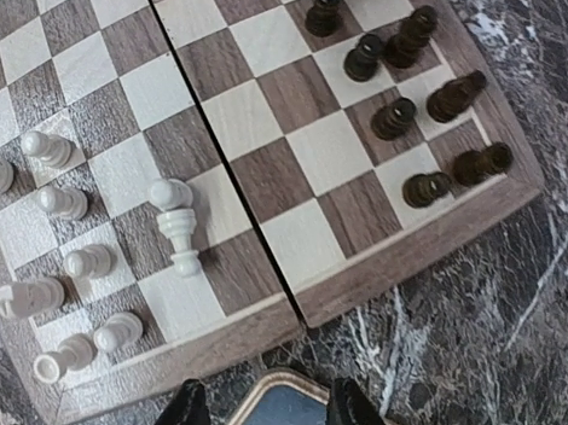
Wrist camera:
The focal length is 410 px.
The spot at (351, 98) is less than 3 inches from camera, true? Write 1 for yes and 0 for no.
0
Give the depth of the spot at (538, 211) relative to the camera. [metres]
0.213 metres.
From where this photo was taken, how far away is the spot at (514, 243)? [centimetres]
21.2 centimetres.
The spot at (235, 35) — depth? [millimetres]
184 millimetres.
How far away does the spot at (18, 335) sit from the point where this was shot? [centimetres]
17.1 centimetres.
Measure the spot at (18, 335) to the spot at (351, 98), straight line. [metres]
0.200 metres.
